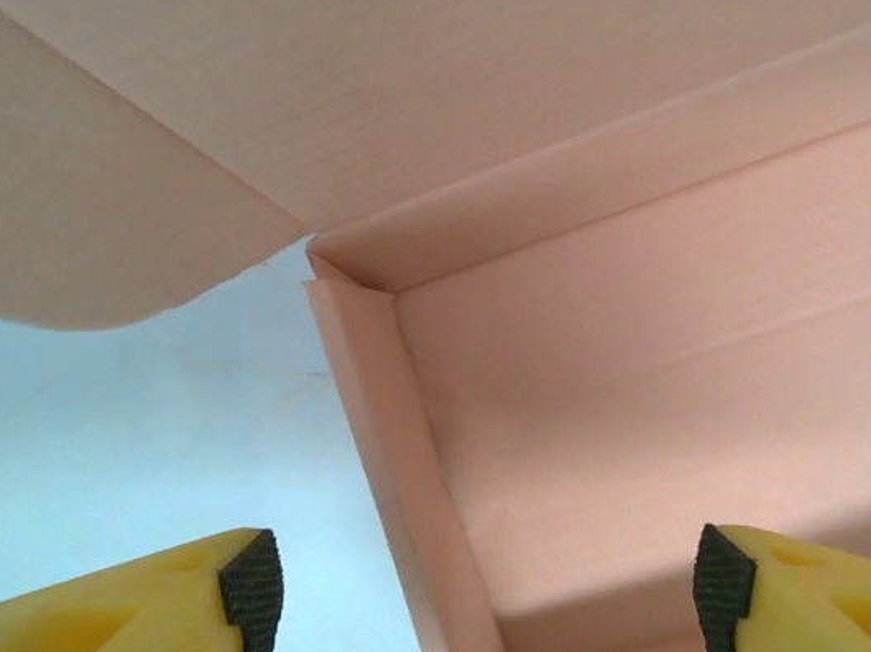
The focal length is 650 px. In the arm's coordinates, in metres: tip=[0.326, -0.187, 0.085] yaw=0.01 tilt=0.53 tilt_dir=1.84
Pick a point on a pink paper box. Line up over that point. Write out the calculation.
Pink paper box: at (689, 337)
Where the gripper would land: (527, 477)
Gap right in the picture ~ 0.040 m
Gap up in the picture ~ 0.034 m
Picture right, in the arm's axes = (cos(yaw), sin(yaw)) = (cos(0.01), sin(0.01)) = (1.000, 0.010)
Picture up, in the arm's axes = (-sin(yaw), cos(yaw)) = (-0.010, 1.000)
Move = gap right * picture right + gap up * picture up = 0.040 * (1.000, 0.010) + 0.034 * (-0.010, 1.000) = (0.040, 0.034) m
New position = tip + move = (0.326, -0.187) + (0.040, 0.034) = (0.366, -0.153) m
Length of the move = sqrt(0.040**2 + 0.034**2) = 0.052 m
Lined up before moving (within 0.02 m)? 0.052 >= 0.02, so no
